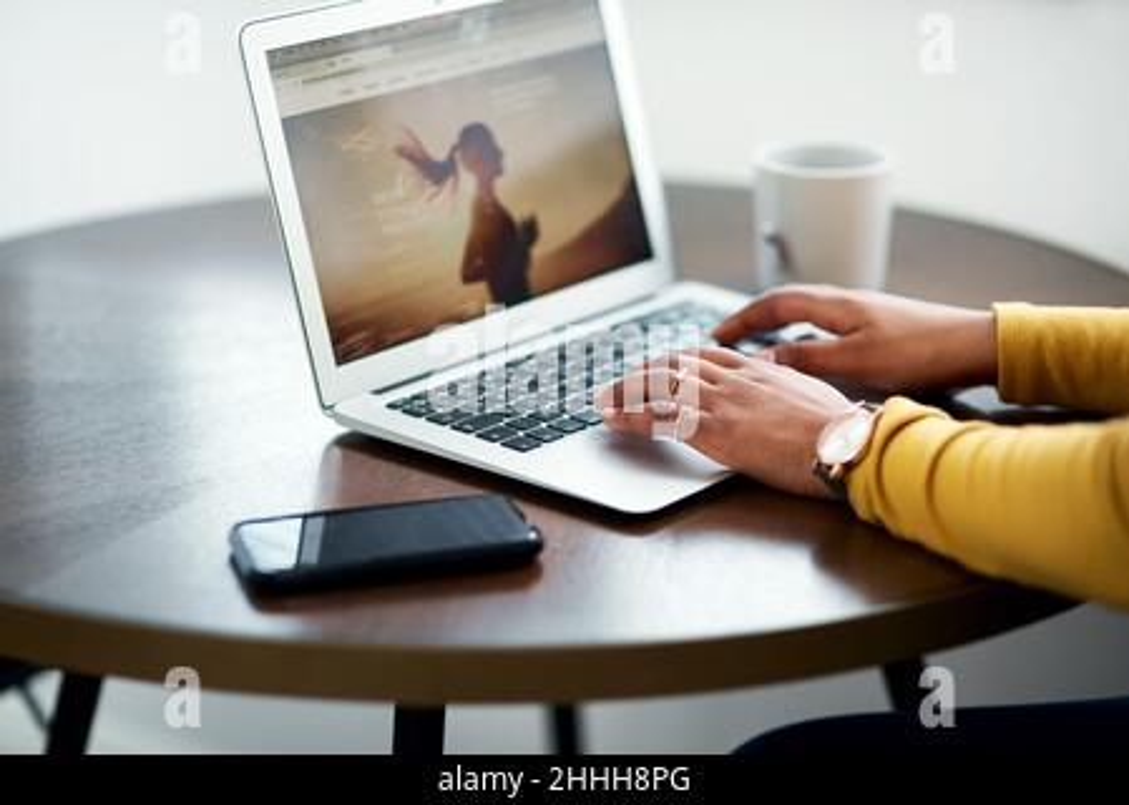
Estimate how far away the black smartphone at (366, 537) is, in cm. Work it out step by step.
Opposite edges: (230, 564), (538, 529)
Physical size across the line of sight ~ 17.6 cm
Size in the image = sqrt((538 - 230)**2 + (564 - 529)**2) = 310 px
Focal length ~ 2660 px
Distance = focal length * physical size / size in the image = 2660 * 17.6 / 310 = 151.0 cm
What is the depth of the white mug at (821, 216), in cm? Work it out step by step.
Opposite edges: (821, 143), (821, 283)
Physical size across the line of sight ~ 10.1 cm
Size in the image = 283 - 143 = 140 px
Distance = focal length * physical size / size in the image = 2660 * 10.1 / 140 = 191.9 cm
